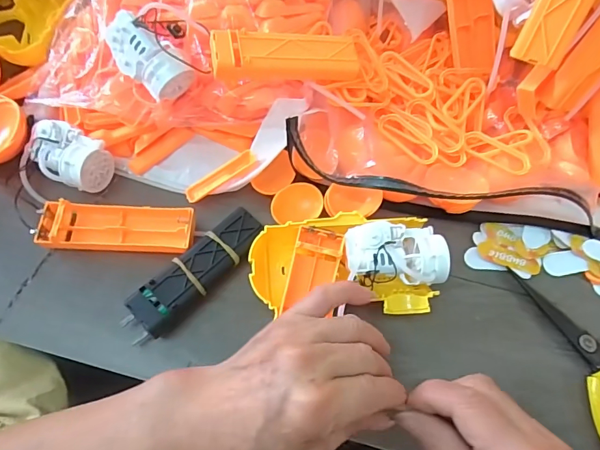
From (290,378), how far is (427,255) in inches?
5.45

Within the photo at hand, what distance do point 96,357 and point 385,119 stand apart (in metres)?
0.279

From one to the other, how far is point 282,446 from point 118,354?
0.153 meters

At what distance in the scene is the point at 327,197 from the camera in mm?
328

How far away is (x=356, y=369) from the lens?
8.26 inches

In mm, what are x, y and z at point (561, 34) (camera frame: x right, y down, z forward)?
(174, -127, 274)

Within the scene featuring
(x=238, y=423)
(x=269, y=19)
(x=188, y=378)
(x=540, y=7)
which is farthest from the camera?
(x=269, y=19)

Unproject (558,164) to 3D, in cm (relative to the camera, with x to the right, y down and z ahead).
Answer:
(21.0, -4.9, 33.6)

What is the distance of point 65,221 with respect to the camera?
0.315 m

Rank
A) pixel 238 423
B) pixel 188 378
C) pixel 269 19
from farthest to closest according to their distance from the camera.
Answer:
pixel 269 19
pixel 188 378
pixel 238 423

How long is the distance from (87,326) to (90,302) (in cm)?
1.7

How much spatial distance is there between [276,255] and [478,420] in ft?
0.570

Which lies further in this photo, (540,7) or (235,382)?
(540,7)

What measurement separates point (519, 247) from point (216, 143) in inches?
10.44

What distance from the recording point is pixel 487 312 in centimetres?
31.7

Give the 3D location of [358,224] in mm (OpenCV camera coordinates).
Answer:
(43, -1, 304)

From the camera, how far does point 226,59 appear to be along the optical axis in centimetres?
28.8

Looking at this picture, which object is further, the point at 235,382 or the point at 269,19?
the point at 269,19

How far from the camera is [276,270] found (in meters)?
0.317

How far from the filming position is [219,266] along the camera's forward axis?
0.300m

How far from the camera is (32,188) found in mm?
327

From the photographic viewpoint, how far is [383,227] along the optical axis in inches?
11.70
